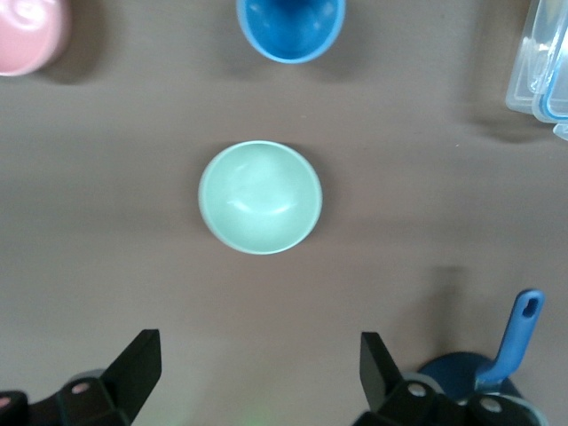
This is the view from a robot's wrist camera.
Operator: When the pink bowl @ (34,26) is dragged toward the photo's centre, which side of it leads, right or left?
Robot: right
Operator: If the pink bowl @ (34,26) were pushed directly toward the centre of the photo, which way would it move in the image, left or right?
Robot: right
